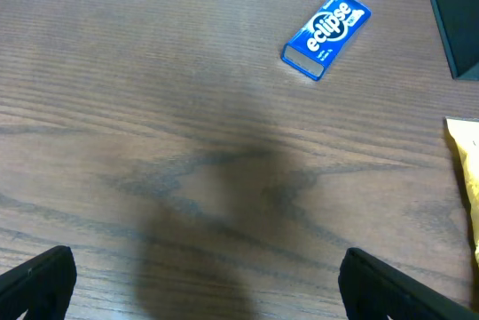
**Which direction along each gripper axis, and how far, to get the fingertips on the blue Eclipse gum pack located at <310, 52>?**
right by 8.3 centimeters, then up by 5.0 centimeters, then forward by 17.0 centimeters

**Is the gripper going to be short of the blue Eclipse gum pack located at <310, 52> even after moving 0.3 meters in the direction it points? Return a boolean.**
false

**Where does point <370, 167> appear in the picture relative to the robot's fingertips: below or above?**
above

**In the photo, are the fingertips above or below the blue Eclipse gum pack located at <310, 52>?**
below

